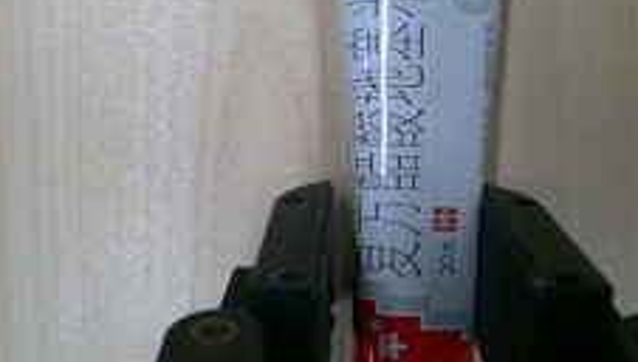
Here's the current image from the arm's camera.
[request] how far away is the tube seen at 422,131 from the camera in this shot
No need to be exact.
[reply] 8 cm
[request] Is it the case that point 630,281 lies farther from the camera than point 244,343?
[reply] yes
[request] From the camera's point of view, which is nearer: point 390,142 or point 272,29?
[reply] point 390,142
[request] What distance is there between the tube seen at 422,131 and point 444,295? No need to be exact.
[reply] 2 cm
[request] How far is point 407,120 located from point 244,343? No need to be exact.
[reply] 4 cm
[request] What's the camera's distance to point 407,120? No need to be exact.
[reply] 8 cm
[request] depth of point 444,295
No need to be exact.
[reply] 8 cm
[request] distance camera point 413,210
No need to be exact.
[reply] 8 cm
